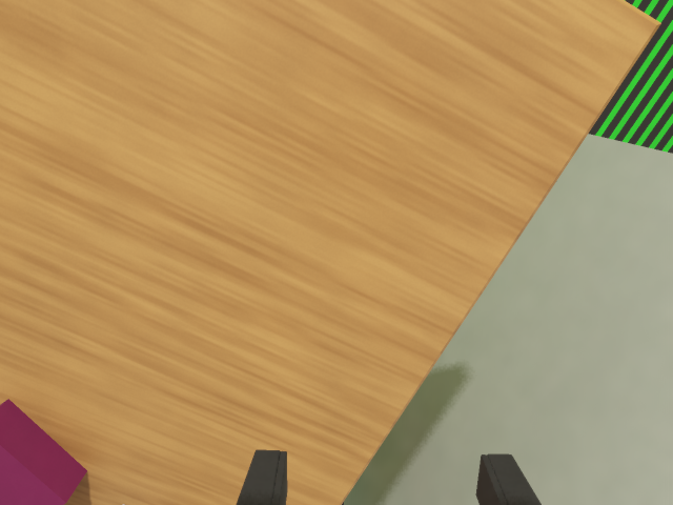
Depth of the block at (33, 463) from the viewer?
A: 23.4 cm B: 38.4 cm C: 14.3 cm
A
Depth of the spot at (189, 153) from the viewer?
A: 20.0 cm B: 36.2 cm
A
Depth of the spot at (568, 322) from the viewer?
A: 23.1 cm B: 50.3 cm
B
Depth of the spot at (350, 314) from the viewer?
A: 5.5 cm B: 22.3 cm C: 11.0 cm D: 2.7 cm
B
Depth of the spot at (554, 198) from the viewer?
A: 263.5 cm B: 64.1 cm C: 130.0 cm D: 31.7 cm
B
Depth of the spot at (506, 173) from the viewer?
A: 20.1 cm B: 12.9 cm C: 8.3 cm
A
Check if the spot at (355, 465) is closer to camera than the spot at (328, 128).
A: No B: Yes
A
